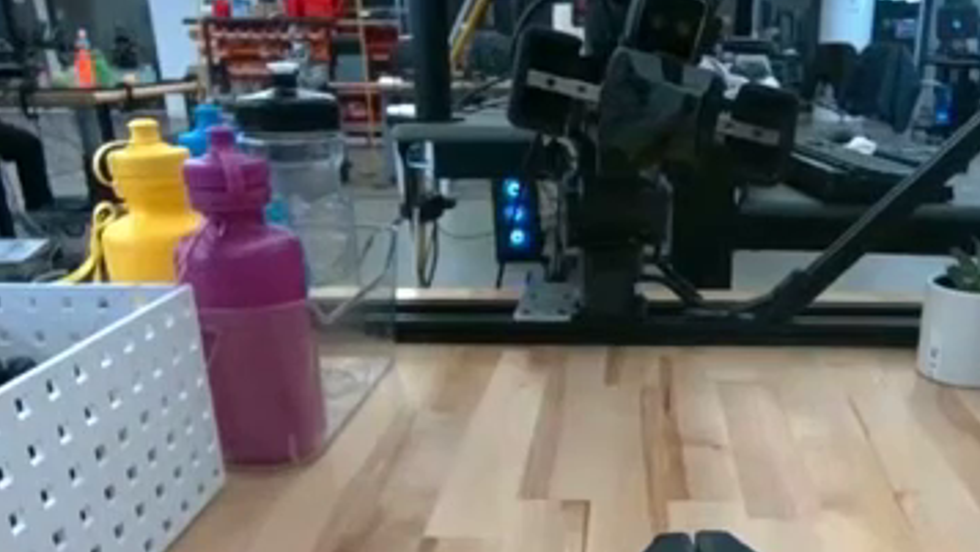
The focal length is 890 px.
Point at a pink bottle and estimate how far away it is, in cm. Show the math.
Pixel: (242, 267)
Endpoints: (217, 126), (273, 462)
Size in the image = √((273 - 217)² + (462 - 126)²) = 341 px
Physical size ≈ 19.7 cm
Distance from the camera = focal length · physical size / size in the image = 890 · 19.7 / 341 = 51.4 cm
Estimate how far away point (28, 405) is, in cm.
34.9
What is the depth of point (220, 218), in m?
0.496
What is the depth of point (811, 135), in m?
1.425
